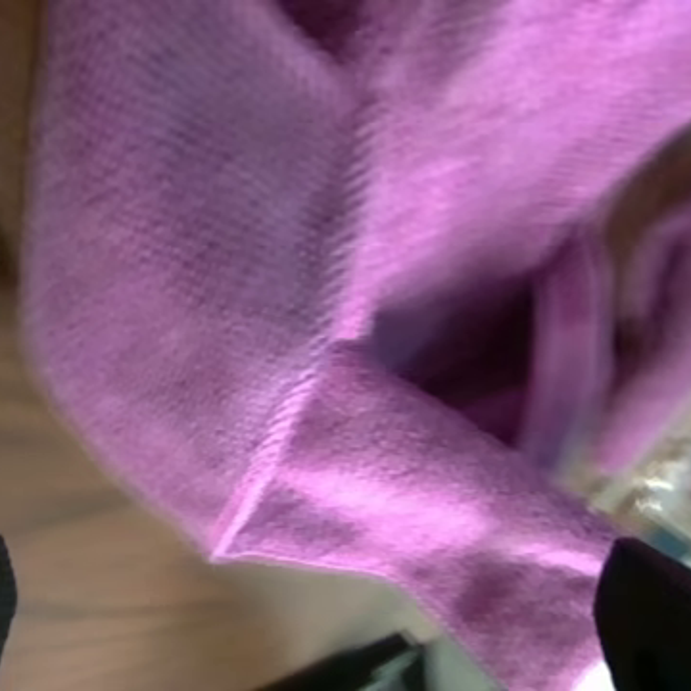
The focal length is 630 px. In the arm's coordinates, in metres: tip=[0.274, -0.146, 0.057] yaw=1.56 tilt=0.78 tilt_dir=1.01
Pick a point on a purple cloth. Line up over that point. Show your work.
Purple cloth: pixel (300, 346)
Going straight down, the gripper lands at: (166, 417)
Error right in the picture ≈ 0.022 m
Error up in the picture ≈ 0.014 m
Picture right, in the arm's axes = (cos(yaw), sin(yaw)) = (cos(1.56), sin(1.56)) = (0.011, 1.000)
Picture up, in the arm's axes = (-sin(yaw), cos(yaw)) = (-1.000, 0.011)
Move = error right × picture right + error up × picture up = 0.022 × (0.011, 1.000) + 0.014 × (-1.000, 0.011) = (-0.014, 0.022) m
Goal = tip + move = (0.274, -0.146) + (-0.014, 0.022) = (0.260, -0.124) m
Distance to move = √((-0.014)² + 0.022²) = 0.026 m
Lined up before moving (within 0.02 m)? 0.026 ≥ 0.02, so no
